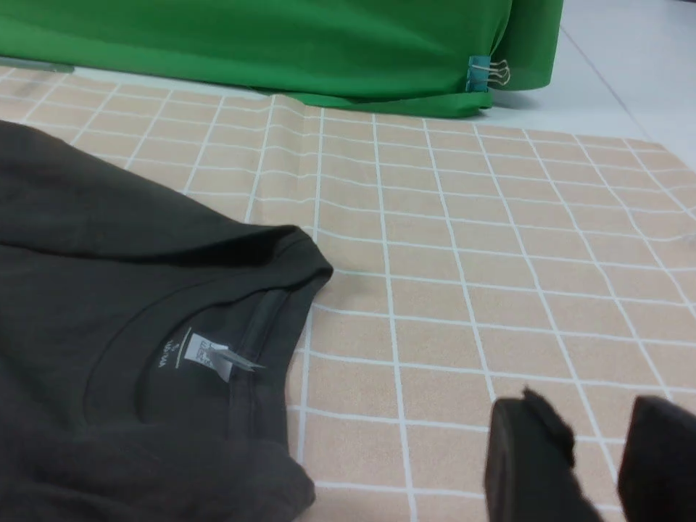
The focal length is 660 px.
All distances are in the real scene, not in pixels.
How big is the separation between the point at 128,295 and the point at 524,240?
27.0cm

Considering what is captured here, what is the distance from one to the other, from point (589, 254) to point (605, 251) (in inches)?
0.52

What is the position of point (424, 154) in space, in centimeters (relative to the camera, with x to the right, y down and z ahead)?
(6.8, -9.4, 58.6)

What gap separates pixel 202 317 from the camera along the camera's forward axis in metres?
0.361

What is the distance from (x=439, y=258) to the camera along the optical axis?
0.438 m

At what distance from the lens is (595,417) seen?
32.3cm

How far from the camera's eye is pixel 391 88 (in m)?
0.659

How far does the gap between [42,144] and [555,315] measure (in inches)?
14.48

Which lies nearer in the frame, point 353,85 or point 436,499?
point 436,499

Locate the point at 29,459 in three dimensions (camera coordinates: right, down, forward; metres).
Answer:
(-0.131, 0.081, 0.268)

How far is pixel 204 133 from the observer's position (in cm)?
57.4

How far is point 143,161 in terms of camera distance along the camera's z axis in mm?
518

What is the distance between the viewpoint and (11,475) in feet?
0.856

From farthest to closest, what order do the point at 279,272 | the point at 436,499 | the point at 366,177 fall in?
the point at 366,177, the point at 279,272, the point at 436,499

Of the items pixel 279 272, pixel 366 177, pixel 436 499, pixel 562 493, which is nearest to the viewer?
pixel 562 493

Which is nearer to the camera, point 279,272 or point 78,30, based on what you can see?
point 279,272

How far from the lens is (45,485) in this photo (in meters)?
0.258

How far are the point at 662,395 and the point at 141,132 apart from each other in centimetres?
44.2

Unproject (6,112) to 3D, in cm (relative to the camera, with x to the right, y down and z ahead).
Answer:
(-29.0, -12.6, 56.2)

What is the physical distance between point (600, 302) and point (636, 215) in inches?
5.50

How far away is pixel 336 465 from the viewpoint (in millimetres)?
286

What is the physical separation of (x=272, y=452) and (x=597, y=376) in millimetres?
180

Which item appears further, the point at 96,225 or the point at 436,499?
the point at 96,225
